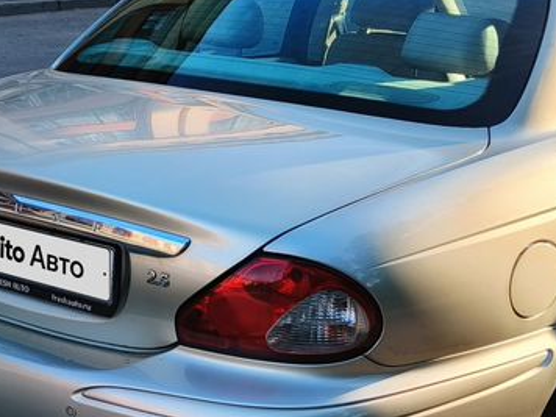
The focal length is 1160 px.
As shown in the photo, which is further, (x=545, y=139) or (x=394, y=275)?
(x=545, y=139)

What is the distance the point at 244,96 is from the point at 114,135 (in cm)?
47

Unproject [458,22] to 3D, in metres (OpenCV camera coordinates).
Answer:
(0.48, -0.50, 3.09)

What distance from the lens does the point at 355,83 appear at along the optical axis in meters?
2.99

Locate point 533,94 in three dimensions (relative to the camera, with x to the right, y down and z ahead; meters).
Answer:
(0.63, -0.28, 2.85)

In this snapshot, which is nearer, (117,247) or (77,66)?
(117,247)

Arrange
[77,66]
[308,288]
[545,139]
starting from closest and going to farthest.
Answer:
[308,288] → [545,139] → [77,66]

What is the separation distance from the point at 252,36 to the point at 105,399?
1.36 m

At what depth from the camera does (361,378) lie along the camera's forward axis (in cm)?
227

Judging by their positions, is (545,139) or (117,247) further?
(545,139)

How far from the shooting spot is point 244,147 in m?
2.56

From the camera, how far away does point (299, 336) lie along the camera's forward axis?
2268mm

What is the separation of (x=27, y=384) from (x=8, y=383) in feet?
0.18

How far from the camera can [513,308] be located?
8.18ft

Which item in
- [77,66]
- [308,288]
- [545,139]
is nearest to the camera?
[308,288]

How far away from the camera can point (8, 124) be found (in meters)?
2.78

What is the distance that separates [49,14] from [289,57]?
12.2 m

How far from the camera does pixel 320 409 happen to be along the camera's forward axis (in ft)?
7.27

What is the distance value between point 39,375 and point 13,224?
0.33 m

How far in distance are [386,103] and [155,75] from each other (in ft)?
2.31

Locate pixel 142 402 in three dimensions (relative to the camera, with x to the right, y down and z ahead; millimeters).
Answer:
(-266, 382, 2294)

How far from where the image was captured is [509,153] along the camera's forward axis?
8.73 feet

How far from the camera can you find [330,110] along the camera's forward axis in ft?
9.42
